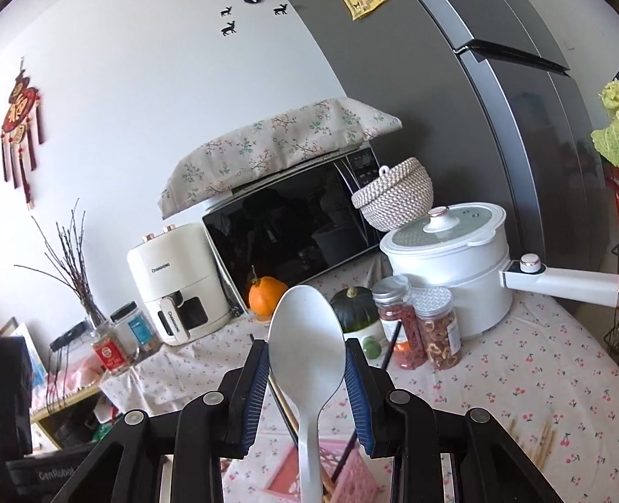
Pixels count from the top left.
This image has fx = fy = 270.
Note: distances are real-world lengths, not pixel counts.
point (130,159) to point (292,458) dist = 99.6 centimetres
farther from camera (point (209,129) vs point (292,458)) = Point (209,129)
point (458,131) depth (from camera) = 54.9 centimetres
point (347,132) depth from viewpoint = 59.7 centimetres
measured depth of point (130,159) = 77.4 centimetres
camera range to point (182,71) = 77.4 centimetres
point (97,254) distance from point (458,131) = 118.8 centimetres
